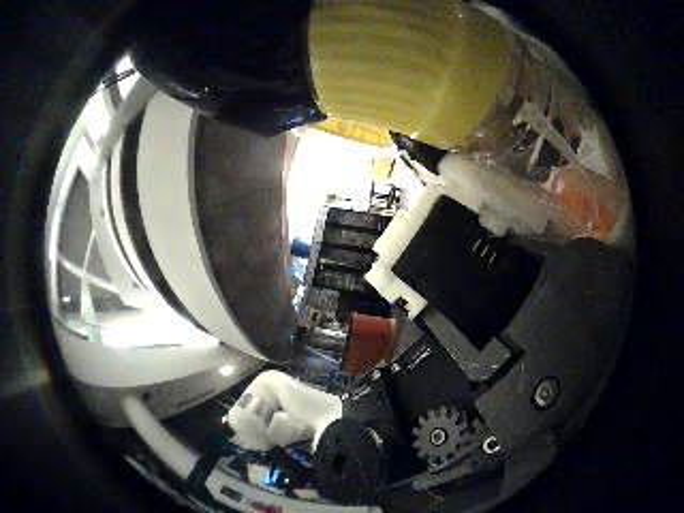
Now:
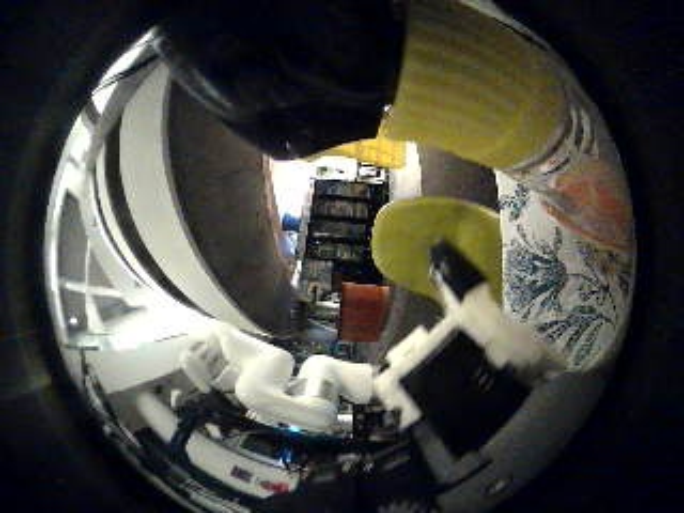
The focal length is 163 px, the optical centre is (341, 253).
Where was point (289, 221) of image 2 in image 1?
[299, 245]
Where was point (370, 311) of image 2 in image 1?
[375, 343]
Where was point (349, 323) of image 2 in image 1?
[351, 355]
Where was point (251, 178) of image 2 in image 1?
[269, 199]
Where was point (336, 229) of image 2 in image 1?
[345, 258]
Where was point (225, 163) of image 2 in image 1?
[248, 181]
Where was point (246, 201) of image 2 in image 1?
[263, 222]
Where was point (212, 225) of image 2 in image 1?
[227, 242]
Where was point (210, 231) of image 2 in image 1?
[224, 249]
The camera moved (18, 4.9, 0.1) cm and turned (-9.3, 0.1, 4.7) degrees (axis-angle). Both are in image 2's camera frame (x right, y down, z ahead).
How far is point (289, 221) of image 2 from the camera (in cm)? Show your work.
Same point in image 1: (299, 245)
Lens distortion: small
Without the rotation = (299, 245) rotated by (9.3, -0.1, -4.7) degrees = (296, 222)
Disparity in x = 296 − 289 = 7 px, too small to triangulate
Depth ≈ 372.1 cm
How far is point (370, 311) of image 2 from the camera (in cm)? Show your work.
Same point in image 1: (375, 343)
Lens distortion: too large to triangulate
Depth ≈ 275.5 cm
